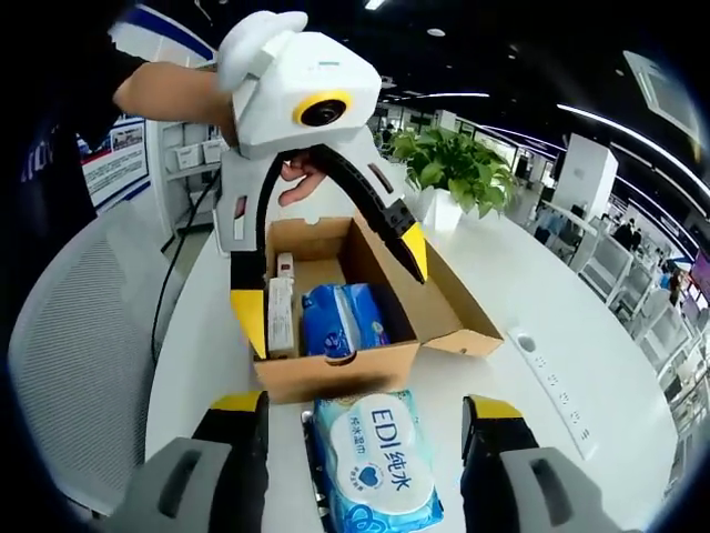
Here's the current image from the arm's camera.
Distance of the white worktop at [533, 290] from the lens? 48.3 cm
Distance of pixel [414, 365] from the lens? 29.4 cm
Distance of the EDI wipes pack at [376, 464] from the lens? 13.9 cm
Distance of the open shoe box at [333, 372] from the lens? 20.3 cm
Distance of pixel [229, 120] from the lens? 10.5 cm
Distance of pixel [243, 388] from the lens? 23.3 cm
